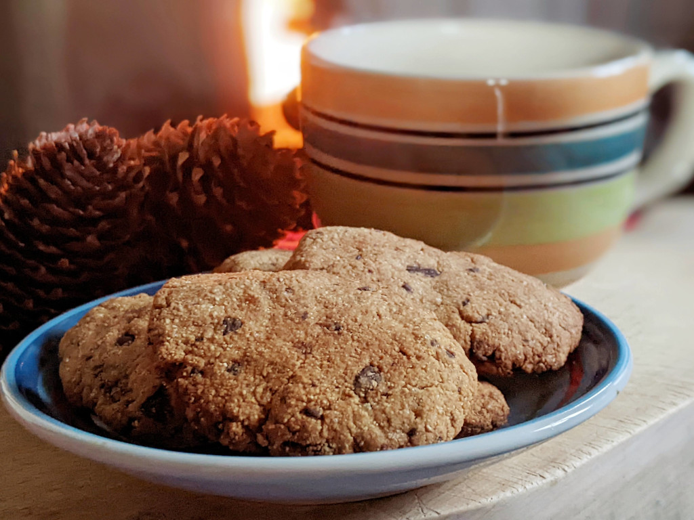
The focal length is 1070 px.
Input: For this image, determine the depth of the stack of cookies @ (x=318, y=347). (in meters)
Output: 0.249 m
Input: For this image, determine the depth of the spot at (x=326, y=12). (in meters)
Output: 0.410 m
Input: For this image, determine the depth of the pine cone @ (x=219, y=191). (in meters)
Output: 0.322 m
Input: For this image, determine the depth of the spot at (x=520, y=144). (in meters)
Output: 0.325 m
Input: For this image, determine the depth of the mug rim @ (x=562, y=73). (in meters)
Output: 0.322 m
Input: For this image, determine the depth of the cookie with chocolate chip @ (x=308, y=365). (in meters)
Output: 0.245 m
